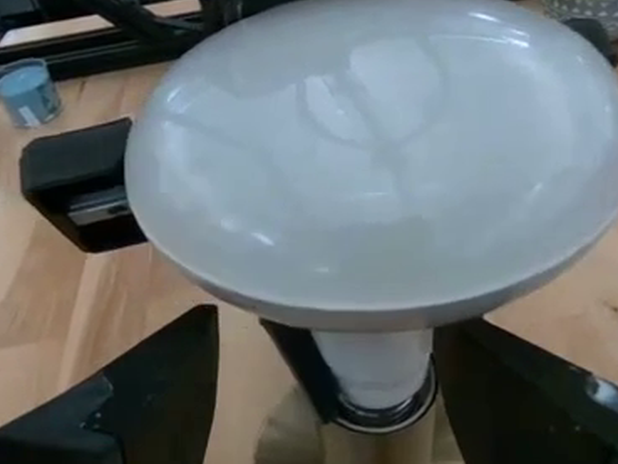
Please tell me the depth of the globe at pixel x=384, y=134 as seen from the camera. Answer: 8.2 centimeters
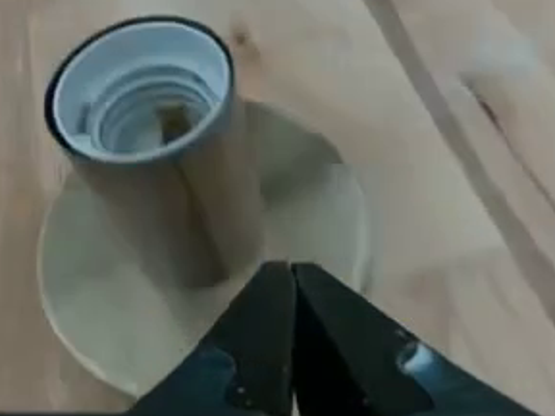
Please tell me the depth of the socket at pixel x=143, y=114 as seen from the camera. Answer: 12.7 centimeters
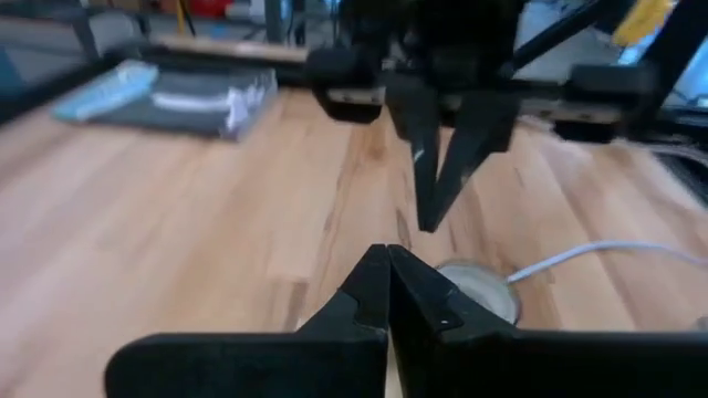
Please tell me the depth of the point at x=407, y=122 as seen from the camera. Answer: 20.1 centimeters
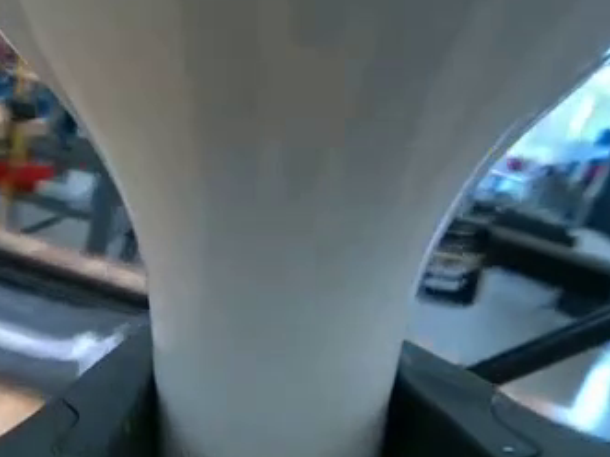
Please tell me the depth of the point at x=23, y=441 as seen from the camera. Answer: 5.7 centimeters
